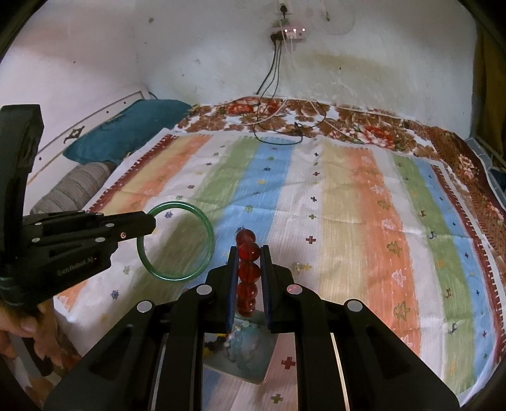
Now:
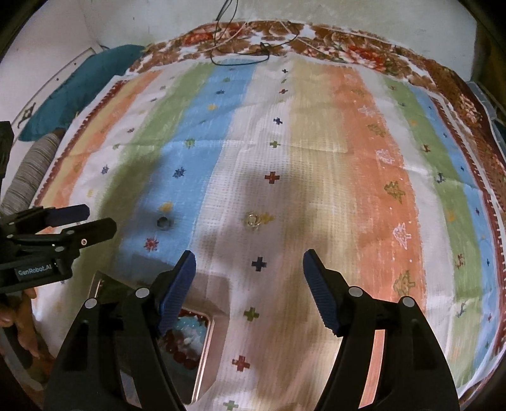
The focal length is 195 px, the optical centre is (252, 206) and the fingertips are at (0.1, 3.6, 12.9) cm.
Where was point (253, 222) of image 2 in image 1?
[298, 269]
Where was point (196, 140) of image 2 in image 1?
[253, 207]
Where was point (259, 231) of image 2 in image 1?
[302, 275]
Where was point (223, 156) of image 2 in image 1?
[275, 222]
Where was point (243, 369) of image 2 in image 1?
[290, 367]
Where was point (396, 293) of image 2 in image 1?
[395, 316]
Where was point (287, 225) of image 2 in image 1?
[321, 272]
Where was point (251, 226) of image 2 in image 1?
[297, 271]
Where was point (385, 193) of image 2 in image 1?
[387, 250]
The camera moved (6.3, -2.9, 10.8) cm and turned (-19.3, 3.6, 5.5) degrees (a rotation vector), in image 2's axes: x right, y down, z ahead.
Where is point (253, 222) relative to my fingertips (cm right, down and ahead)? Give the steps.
Same point in image 1: (298, 269)
Lens distortion: too large to triangulate
Depth: about 23.1 cm
Right of the camera = (x - centre x) * depth / focal length = (253 - 252) * 23.1 / 195 = 0.1 cm
Down from the camera = (y - centre y) * depth / focal length = (222 - 206) * 23.1 / 195 = 1.9 cm
From the fingertips = (right, down, depth) - fingertips = (0.1, 1.9, 23.1) - (0.1, 3.6, 12.9) = (0.0, -1.7, 10.2) cm
Is that point where the fingertips would close? no
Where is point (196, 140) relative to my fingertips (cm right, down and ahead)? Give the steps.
Same point in image 1: (253, 207)
Lens distortion: too large to triangulate
Depth: about 30.9 cm
Right of the camera: about -9.6 cm
Down from the camera: about -11.2 cm
From the fingertips = (right, down, depth) - fingertips = (-9.6, -11.2, 30.9) - (0.1, 3.6, 12.9) = (-9.7, -14.8, 18.0) cm
Is that point where the fingertips would close? no
